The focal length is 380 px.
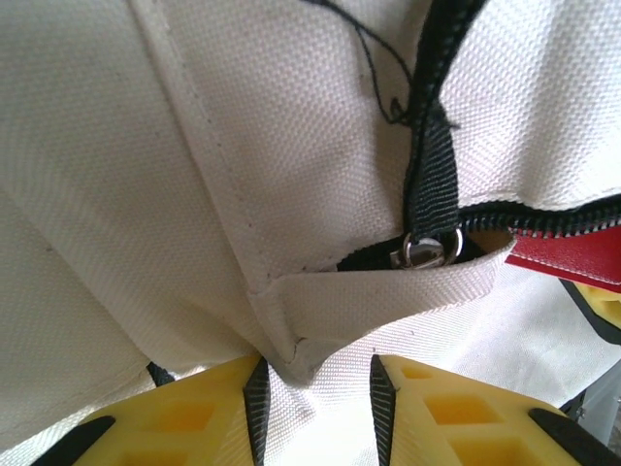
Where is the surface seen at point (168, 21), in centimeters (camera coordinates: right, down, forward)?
(-2.4, -3.4, 6.1)

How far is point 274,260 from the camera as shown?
0.09 metres

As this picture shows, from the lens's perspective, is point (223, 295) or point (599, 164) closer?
point (599, 164)

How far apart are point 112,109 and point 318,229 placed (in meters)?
0.04

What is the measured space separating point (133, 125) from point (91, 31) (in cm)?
1.6

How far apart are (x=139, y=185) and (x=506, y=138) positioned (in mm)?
72

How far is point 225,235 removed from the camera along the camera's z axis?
0.269 ft

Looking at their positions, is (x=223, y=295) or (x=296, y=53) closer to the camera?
(x=296, y=53)

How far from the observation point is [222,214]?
0.08m

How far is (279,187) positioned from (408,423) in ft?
0.16

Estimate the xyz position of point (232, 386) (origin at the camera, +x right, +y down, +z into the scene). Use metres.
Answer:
(-0.016, 0.030, 0.074)

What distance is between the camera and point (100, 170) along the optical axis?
0.07 metres

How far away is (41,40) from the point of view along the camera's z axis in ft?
0.20

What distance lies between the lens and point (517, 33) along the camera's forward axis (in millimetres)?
62

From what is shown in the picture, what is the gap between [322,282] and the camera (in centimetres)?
8.5

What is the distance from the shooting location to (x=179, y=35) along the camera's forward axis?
2.45 inches
